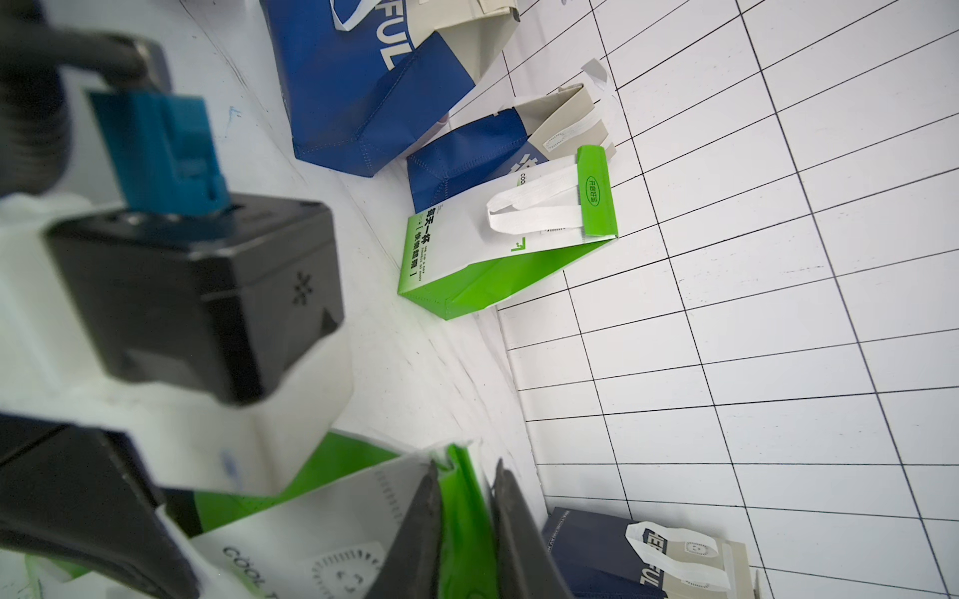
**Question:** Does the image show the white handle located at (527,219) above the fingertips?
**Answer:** Yes.

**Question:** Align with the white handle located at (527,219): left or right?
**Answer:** Should be right.

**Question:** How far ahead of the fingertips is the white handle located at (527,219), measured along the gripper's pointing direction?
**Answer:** Still 0.285 m.

